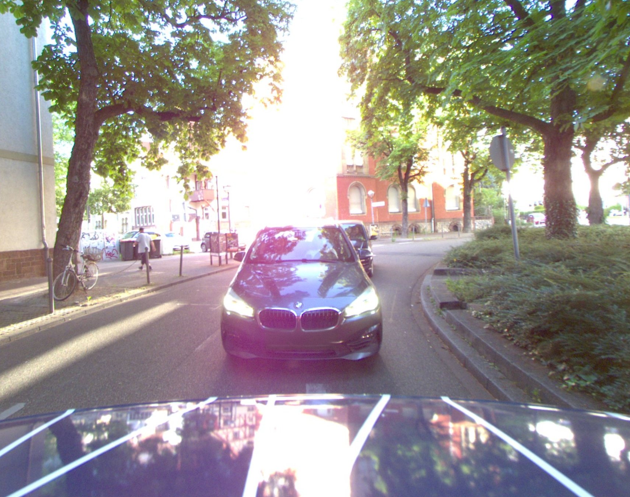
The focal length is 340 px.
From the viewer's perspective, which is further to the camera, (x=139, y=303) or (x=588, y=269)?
(x=139, y=303)

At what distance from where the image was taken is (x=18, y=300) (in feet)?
24.8

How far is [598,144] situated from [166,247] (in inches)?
887

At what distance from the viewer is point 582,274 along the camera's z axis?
15.2 feet

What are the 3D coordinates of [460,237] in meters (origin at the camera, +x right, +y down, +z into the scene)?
(10.90, -0.95, 27.29)

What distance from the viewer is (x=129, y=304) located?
7.28 meters

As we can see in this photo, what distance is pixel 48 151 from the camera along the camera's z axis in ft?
33.0

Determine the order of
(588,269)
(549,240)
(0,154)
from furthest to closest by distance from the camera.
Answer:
(549,240)
(0,154)
(588,269)

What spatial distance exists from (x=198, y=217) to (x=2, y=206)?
111 ft

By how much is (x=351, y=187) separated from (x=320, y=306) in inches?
983

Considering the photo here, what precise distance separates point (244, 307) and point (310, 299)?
0.69 m

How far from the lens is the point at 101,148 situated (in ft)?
34.0

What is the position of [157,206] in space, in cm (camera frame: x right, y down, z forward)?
(-2038, -545, 4093)

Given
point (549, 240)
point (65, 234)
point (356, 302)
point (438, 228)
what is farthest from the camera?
point (438, 228)

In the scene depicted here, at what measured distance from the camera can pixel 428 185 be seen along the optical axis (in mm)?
32525

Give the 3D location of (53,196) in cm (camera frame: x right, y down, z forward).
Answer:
(-886, -175, 1025)

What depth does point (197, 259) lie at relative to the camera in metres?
16.5

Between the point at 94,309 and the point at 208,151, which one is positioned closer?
the point at 94,309

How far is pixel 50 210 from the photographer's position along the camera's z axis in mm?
10194

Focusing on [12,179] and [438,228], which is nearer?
[12,179]

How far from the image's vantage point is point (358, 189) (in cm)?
2858

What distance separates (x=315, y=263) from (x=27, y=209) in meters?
10.1

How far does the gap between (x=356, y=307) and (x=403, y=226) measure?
2463cm
